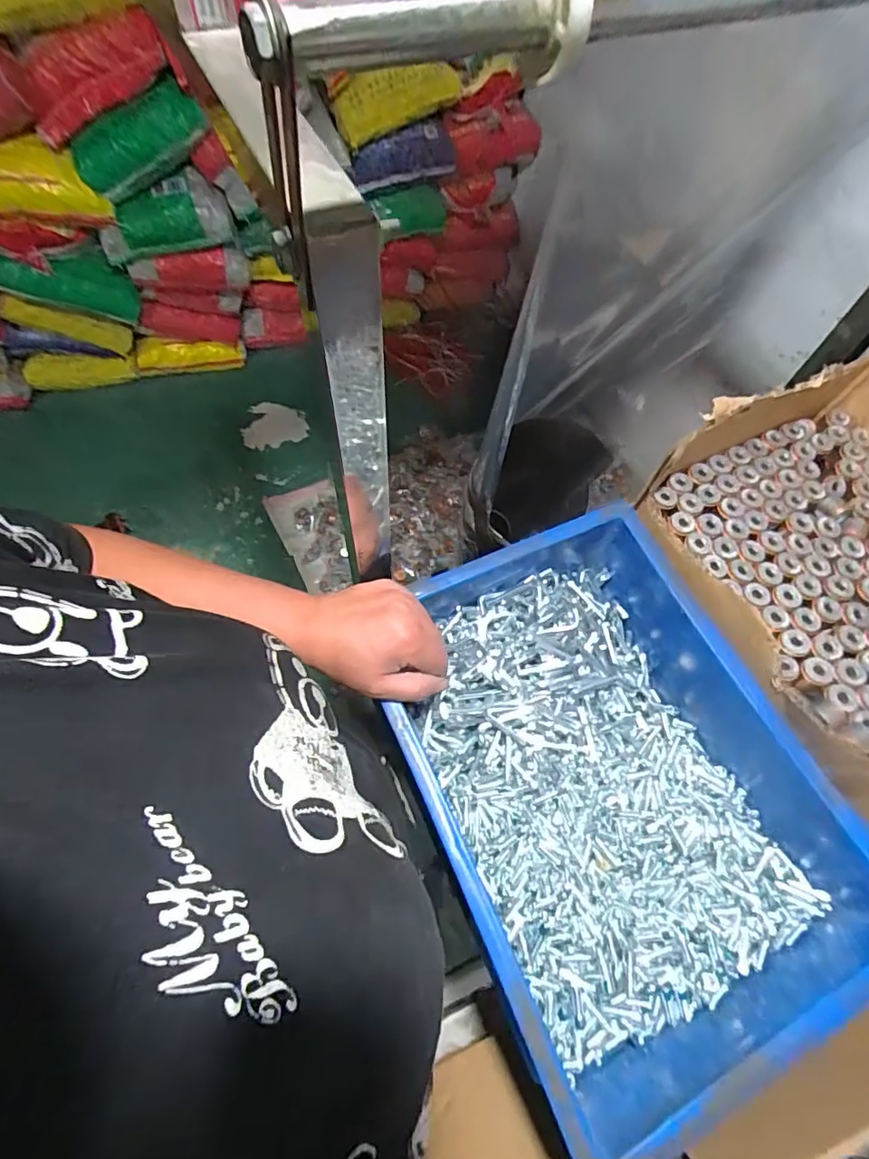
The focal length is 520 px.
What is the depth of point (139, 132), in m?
1.31
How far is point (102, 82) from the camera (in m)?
1.18
